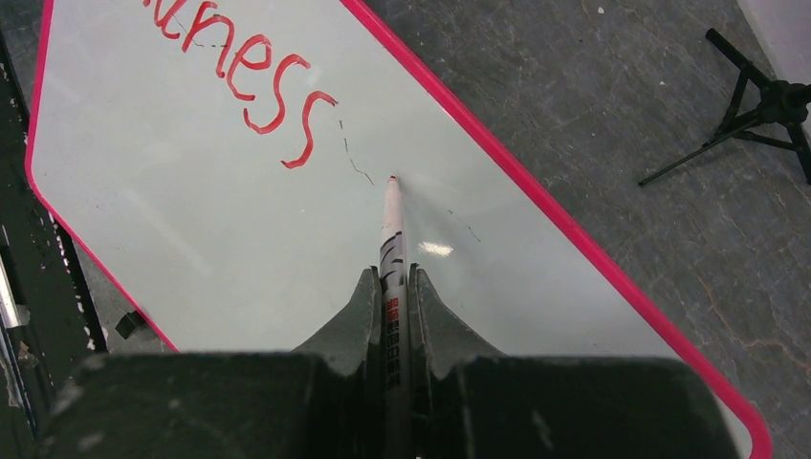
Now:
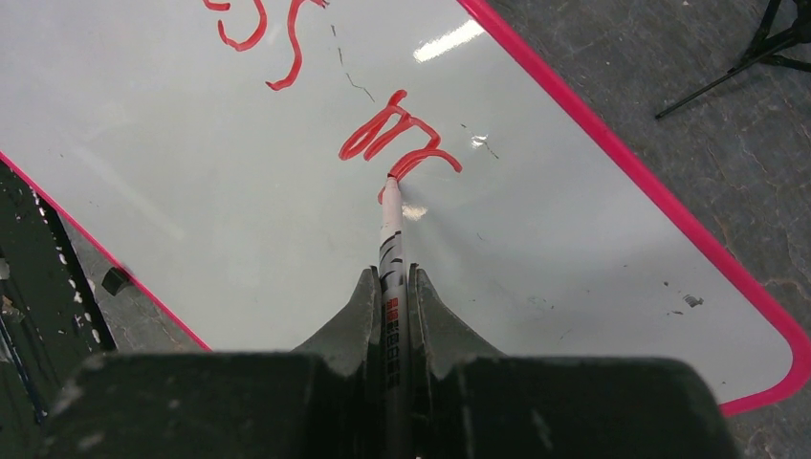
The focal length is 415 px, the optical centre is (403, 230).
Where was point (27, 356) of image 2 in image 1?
[37, 401]
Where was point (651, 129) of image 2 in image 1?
[635, 195]
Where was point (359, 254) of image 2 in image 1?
hidden
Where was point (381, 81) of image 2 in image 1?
[379, 168]
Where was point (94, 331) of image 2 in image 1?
hidden
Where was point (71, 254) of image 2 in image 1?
[88, 303]
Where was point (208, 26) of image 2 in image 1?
[235, 112]
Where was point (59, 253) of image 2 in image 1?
[78, 302]
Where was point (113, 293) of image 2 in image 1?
[125, 336]
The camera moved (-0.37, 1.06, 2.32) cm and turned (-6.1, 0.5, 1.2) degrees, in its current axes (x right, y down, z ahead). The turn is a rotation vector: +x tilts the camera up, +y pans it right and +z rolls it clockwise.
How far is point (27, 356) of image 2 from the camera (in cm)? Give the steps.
Match in image 1: (37, 401)
Lens distortion: small
Without the rotation = (37, 401) rotated by (6.1, -0.5, -1.2) degrees = (48, 360)
Parallax in x = 48 − 27 = 21 px
Pixels from centre = 48 − 403 = -355 px
Depth = (focal length × move right − pixels from centre × move ahead) / parallax = (415 × (-0.37) − (-355) × 2.32) / 21 = (-153.55 − (-823.6)) / 21 = 670.05 / 21 = 31.9 cm
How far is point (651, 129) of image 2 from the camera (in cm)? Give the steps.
Match in image 1: (635, 195)
Lens distortion: small
Without the rotation = (635, 195) rotated by (6.1, -0.5, -1.2) degrees = (633, 145)
Parallax in x = 633 − 651 = -18 px
Pixels from centre = 633 − 403 = 230 px
Depth = (focal length × move right − pixels from centre × move ahead) / parallax = (415 × (-0.37) − 230 × 2.32) / (-18) = (-153.55 − 533.6) / (-18) = -687.15 / (-18) = 38.2 cm
